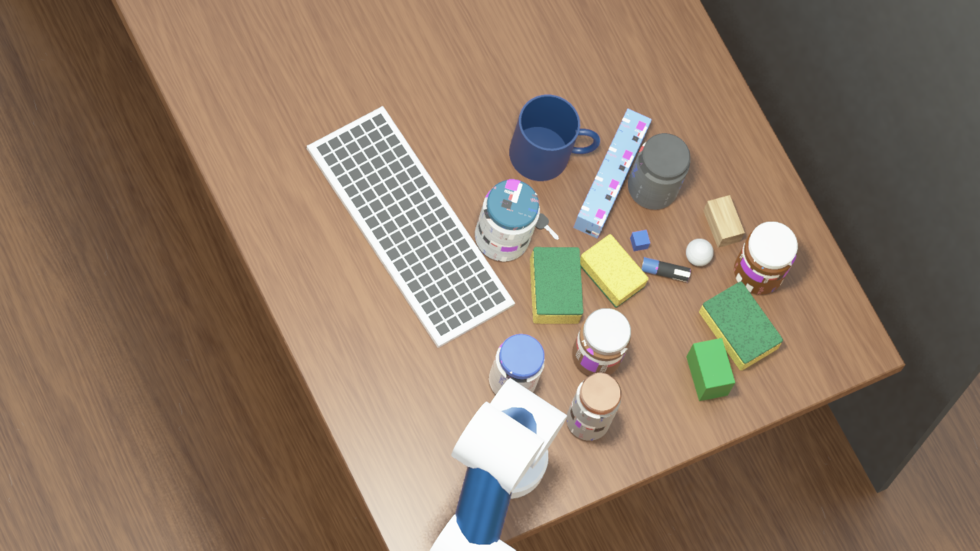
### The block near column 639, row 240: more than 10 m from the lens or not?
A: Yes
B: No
B: No

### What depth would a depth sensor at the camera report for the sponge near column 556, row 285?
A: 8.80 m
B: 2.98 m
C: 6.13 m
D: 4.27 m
D: 4.27 m

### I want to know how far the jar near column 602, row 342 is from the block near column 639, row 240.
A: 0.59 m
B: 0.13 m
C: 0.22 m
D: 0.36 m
C: 0.22 m

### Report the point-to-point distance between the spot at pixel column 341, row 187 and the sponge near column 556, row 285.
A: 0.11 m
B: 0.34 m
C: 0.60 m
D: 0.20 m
B: 0.34 m

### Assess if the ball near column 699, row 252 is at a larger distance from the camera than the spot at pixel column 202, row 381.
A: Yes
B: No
B: No

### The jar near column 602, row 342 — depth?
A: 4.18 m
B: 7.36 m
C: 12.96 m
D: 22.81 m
A: 4.18 m

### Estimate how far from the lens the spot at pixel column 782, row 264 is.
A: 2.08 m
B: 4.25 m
B: 4.25 m

